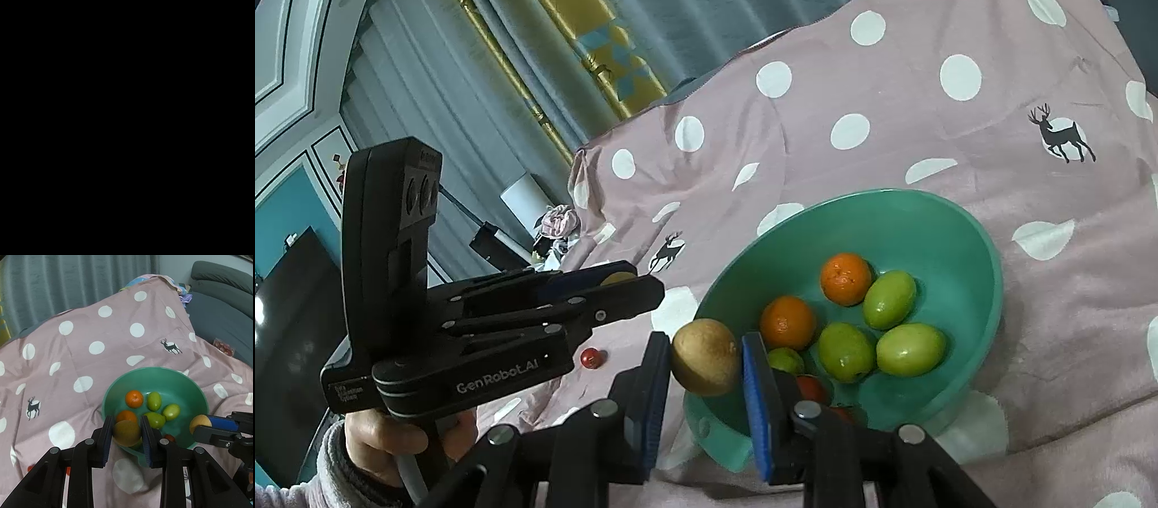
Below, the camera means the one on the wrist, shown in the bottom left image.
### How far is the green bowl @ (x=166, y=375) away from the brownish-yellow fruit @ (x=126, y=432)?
21.5 cm

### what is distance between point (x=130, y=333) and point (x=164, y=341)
15.7 cm

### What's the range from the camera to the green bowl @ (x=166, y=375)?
28.1 cm

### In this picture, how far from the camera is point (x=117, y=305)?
50.4 cm

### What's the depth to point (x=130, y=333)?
52.0 cm

